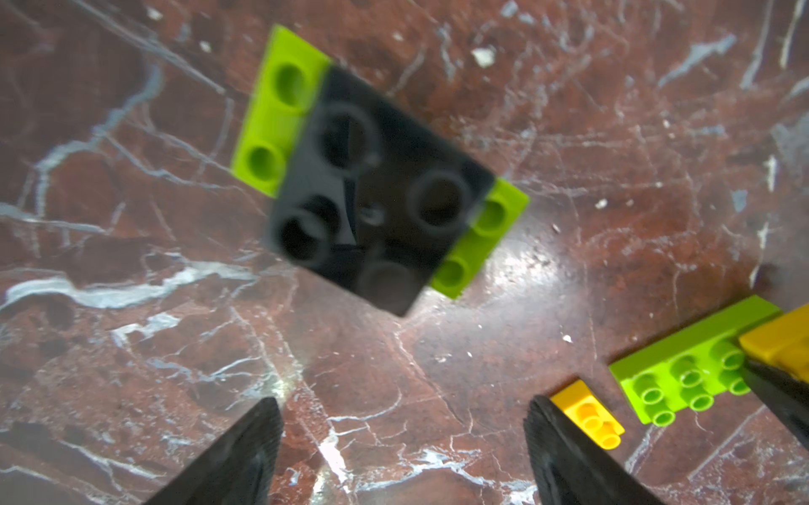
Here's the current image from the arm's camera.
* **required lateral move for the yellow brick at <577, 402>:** Right
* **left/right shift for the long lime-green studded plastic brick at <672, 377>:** Right by 118 mm
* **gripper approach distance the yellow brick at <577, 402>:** 27 mm
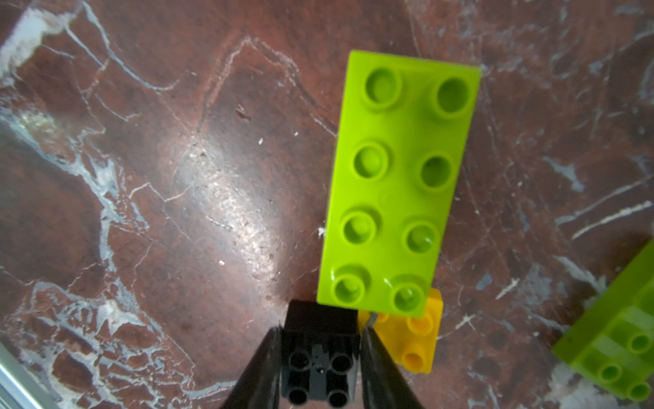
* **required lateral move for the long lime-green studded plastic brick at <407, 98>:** Right
